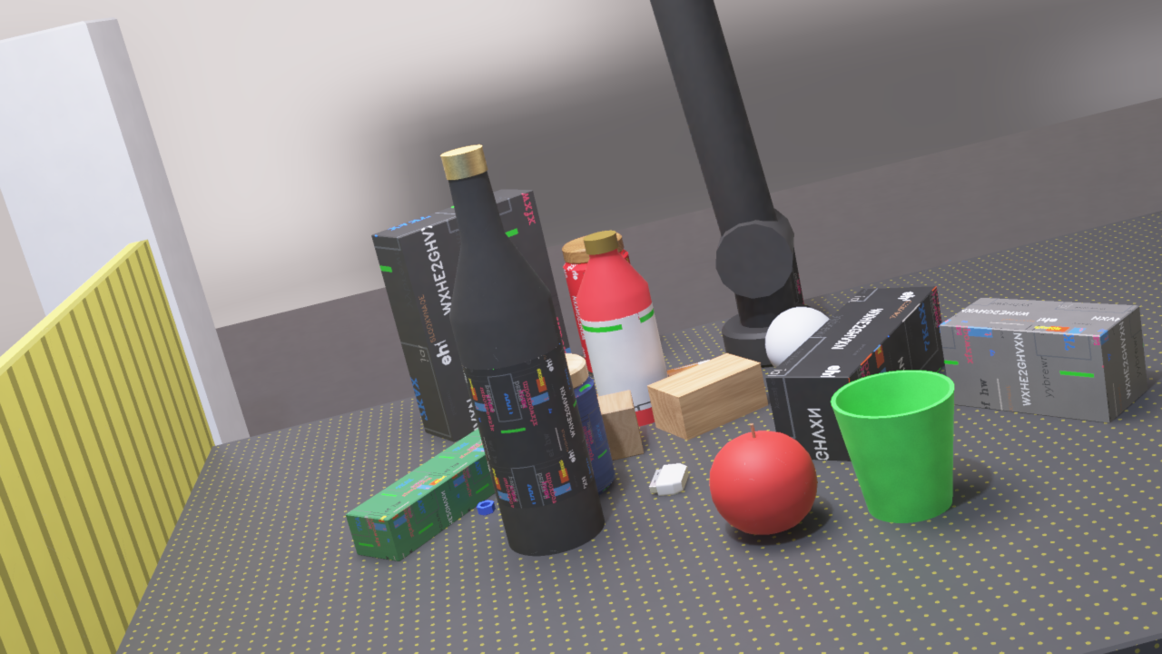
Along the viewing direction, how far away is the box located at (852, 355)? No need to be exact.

1.01 m

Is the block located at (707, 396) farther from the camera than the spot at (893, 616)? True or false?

true

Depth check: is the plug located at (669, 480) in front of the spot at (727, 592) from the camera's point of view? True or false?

false

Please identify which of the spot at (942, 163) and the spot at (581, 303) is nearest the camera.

the spot at (581, 303)

